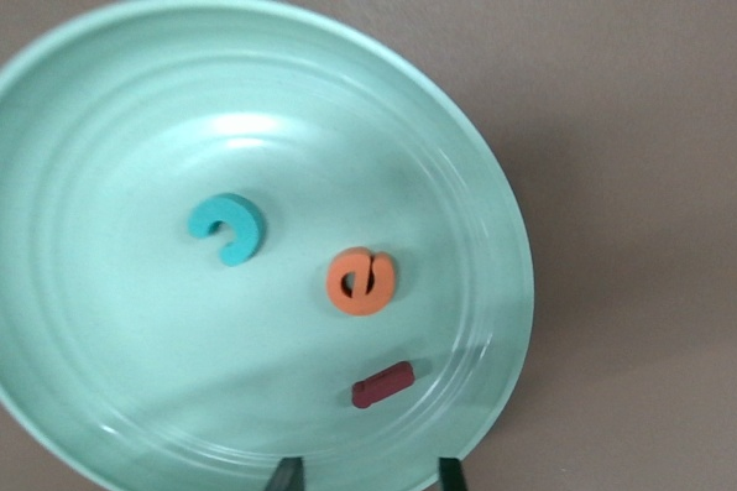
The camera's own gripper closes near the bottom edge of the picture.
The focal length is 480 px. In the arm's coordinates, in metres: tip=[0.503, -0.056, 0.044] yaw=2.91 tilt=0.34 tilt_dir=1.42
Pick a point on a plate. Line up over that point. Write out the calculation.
Plate: at (171, 370)
Spot straight below the gripper: (371, 408)
Offset right in the picture ≈ -0.081 m
Offset up in the picture ≈ 0.021 m
Picture right, in the arm's axes = (cos(yaw), sin(yaw)) = (cos(2.91), sin(2.91)) = (-0.973, 0.230)
Picture up, in the arm's axes = (-sin(yaw), cos(yaw)) = (-0.230, -0.973)
Move = offset right × picture right + offset up × picture up = -0.081 × (-0.973, 0.230) + 0.021 × (-0.230, -0.973) = (0.074, -0.039) m
New position = tip + move = (0.503, -0.056) + (0.074, -0.039) = (0.577, -0.095) m
Length of the move = √(0.074² + (-0.039)²) = 0.084 m
Lined up to begin with (within 0.02 m)? 0.084 ≥ 0.02, so no
